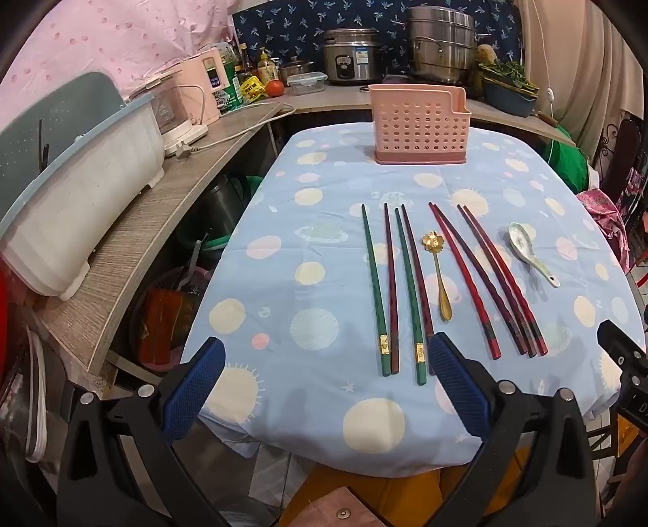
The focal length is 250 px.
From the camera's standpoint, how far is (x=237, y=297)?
0.925 feet

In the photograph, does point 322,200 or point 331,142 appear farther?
point 331,142

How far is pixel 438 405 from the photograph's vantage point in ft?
0.571

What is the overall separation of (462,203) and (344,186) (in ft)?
0.633

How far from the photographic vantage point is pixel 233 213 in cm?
66.1

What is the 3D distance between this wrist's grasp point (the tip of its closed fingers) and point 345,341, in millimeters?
110

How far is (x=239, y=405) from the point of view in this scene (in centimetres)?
19.8

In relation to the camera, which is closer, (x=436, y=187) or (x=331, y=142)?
(x=436, y=187)

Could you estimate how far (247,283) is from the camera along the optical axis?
0.294 m

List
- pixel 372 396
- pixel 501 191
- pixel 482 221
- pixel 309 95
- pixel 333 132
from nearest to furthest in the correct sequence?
pixel 372 396 < pixel 482 221 < pixel 501 191 < pixel 333 132 < pixel 309 95

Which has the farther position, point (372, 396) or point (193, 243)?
point (193, 243)

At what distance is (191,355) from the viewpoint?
240 millimetres

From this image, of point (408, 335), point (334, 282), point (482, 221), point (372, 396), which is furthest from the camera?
point (482, 221)

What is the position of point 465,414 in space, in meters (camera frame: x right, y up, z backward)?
(0.051, -0.055, -0.067)

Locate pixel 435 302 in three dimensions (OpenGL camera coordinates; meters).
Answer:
(0.116, -0.041, -0.240)

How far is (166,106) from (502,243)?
30.28 inches

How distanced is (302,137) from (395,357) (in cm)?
56.6

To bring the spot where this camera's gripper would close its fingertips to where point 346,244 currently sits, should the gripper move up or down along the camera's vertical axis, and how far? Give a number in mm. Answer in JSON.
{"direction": "up", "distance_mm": 58}

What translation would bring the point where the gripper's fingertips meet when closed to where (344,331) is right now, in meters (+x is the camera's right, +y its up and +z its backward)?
(0.020, -0.033, -0.107)

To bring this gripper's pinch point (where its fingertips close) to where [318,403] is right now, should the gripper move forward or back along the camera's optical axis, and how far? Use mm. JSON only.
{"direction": "forward", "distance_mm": 64}

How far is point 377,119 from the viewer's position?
14.62 inches

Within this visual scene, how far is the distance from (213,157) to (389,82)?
85.1 centimetres

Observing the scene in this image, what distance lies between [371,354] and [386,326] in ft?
0.108

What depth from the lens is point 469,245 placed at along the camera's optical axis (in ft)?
0.921

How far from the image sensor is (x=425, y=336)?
21.8cm

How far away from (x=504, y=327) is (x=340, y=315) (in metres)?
0.178

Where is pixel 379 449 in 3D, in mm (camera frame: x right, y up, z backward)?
(45, -155, -161)
